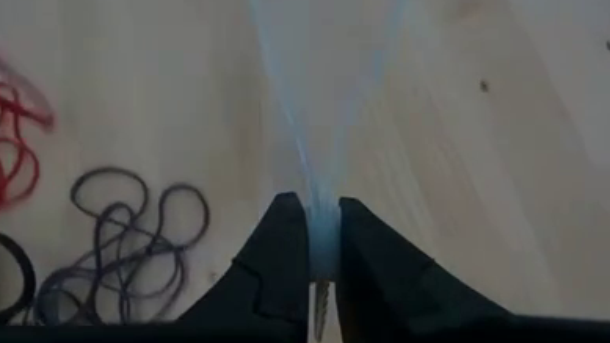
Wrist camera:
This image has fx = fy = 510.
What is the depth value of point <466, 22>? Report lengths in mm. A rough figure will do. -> That's 290 mm.
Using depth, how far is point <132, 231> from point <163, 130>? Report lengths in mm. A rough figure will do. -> Straight line: 57 mm.
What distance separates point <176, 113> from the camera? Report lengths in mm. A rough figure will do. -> 282 mm, roughly.
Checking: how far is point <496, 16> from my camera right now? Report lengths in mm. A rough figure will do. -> Around 291 mm.
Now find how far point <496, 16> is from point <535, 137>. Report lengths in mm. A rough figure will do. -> They're about 73 mm apart.
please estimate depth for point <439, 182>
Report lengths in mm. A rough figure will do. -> Depth: 266 mm.
